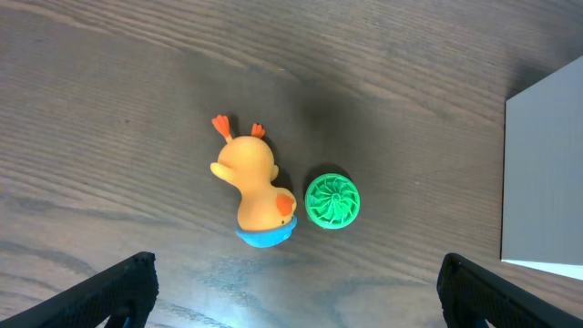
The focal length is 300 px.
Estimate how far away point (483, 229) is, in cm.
30.7
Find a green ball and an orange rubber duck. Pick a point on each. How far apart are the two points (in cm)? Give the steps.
Green ball: at (332, 199), depth ≈ 27.1 cm
Orange rubber duck: at (246, 167), depth ≈ 25.7 cm
Difference in the image plane ≈ 8.2 cm
Depth difference = 27.1 − 25.7 = 1.4 cm
Straight-line distance = √(difference in the image plane² + depth difference²) = √(8.2² + 1.4²) = 8.3 cm
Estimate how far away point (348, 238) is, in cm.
29.3
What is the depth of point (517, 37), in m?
0.375
